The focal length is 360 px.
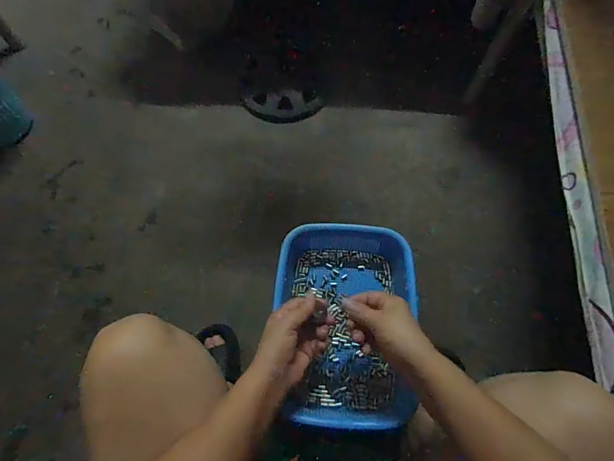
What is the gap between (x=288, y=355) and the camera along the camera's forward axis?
441 millimetres

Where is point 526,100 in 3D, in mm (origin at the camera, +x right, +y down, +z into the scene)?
(544, -322, 894)

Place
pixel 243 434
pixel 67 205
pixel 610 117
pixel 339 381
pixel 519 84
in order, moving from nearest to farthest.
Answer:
1. pixel 243 434
2. pixel 339 381
3. pixel 610 117
4. pixel 519 84
5. pixel 67 205

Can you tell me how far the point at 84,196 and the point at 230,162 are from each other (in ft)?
1.429

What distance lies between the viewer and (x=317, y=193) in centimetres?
100.3

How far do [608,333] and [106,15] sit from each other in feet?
5.070

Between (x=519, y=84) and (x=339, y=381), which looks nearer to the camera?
(x=339, y=381)

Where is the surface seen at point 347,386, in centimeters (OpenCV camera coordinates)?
(6.1, 23.6, 54.4)

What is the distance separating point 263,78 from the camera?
3.384 ft

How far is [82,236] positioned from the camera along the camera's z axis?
3.290 ft

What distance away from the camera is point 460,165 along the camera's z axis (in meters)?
1.008

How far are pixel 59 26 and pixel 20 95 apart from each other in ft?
0.981

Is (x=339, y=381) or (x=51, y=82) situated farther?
(x=51, y=82)

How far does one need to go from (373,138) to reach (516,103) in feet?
1.197

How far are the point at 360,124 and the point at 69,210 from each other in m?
0.861

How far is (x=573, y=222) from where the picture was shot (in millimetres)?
542

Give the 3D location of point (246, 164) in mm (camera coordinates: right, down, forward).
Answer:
(-169, -186, 1012)

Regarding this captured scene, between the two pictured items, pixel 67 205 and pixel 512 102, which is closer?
pixel 512 102

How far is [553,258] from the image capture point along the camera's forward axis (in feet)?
2.576

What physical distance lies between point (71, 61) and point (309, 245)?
1053 mm

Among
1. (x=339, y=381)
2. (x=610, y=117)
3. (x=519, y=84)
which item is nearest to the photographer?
(x=339, y=381)

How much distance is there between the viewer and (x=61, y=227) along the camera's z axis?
0.991 meters

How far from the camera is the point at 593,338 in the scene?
1.588 ft
